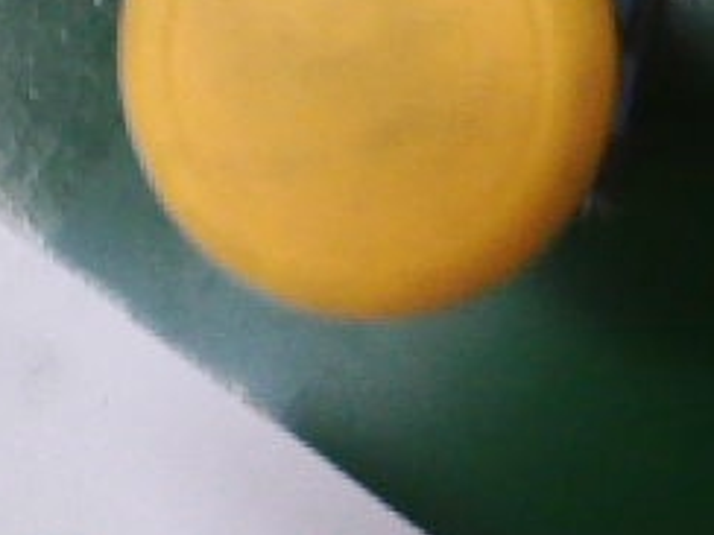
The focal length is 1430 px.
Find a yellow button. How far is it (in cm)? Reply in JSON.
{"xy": [370, 74], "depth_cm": 10.2}
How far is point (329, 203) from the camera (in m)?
0.104
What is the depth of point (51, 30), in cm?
18.1
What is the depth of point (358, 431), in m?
0.187
